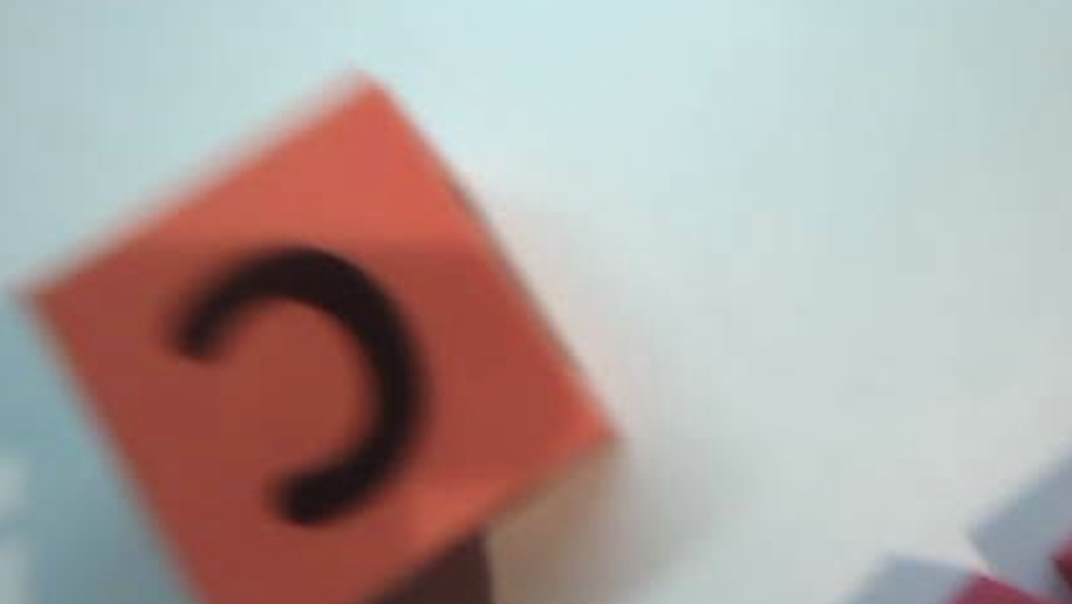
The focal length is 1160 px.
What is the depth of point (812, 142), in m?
0.188
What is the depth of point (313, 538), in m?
0.129
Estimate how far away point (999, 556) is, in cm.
17.7
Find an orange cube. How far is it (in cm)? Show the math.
Location: (318, 362)
Edges: (202, 187), (432, 560)
Size in pixels = sqrt((432 - 202)**2 + (560 - 187)**2) = 438 px
Real size ~ 5.0 cm
Distance from the camera = focal length * real size / size in pixels = 1160 * 5.0 / 438 = 13.2 cm
